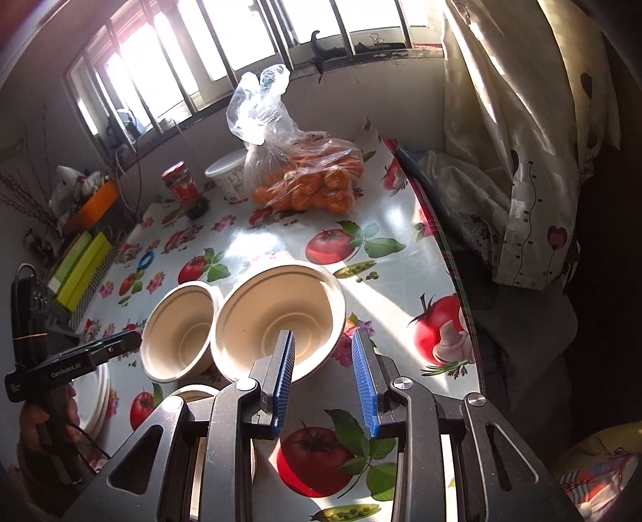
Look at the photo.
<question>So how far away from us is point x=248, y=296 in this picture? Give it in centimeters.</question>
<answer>25.5</answer>
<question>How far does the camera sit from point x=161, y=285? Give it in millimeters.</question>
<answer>399</answer>
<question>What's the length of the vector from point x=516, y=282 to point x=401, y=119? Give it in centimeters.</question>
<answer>43.6</answer>
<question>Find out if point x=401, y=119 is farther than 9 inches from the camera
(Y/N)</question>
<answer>Y</answer>
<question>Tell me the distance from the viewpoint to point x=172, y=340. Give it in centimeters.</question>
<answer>27.9</answer>
